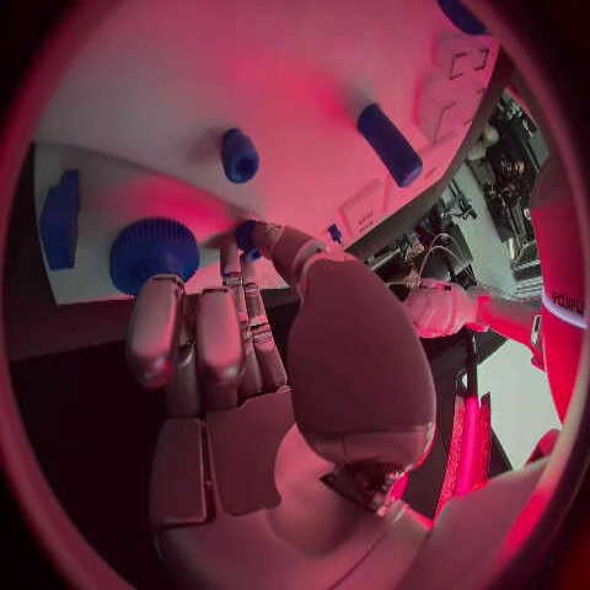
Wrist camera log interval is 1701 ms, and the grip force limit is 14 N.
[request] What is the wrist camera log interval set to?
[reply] 1701 ms
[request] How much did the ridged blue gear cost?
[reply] I can't tell from the photo.
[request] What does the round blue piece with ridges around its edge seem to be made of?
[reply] Plastic
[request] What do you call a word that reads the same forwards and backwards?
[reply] A palindrome
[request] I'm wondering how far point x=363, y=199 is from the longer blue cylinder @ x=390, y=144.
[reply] approximately 11.0 cm
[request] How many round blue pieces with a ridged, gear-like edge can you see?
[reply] One
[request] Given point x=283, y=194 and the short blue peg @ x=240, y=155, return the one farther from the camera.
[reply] point x=283, y=194
